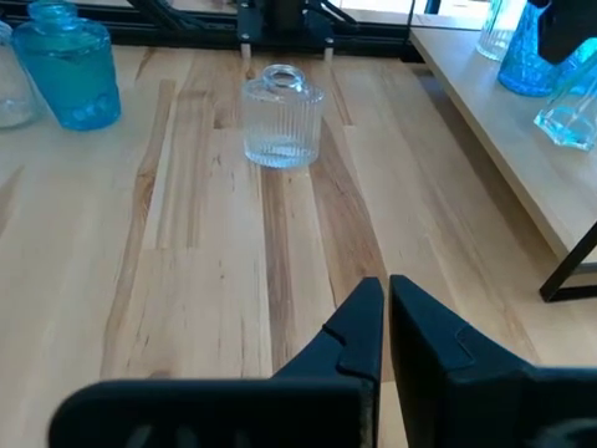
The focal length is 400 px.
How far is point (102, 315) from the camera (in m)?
0.249
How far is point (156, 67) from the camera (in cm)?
46.9
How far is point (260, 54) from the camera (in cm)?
52.5
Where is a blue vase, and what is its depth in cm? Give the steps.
Pixel: (62, 42)
Opposite edges: (36, 85), (110, 39)
Apparent span = √((110 - 36)² + (85 - 39)²) = 87 px
True span ≈ 7.2 cm
Distance from the camera = focal length · true span / apparent span = 400 · 7.2 / 87 = 33.1 cm
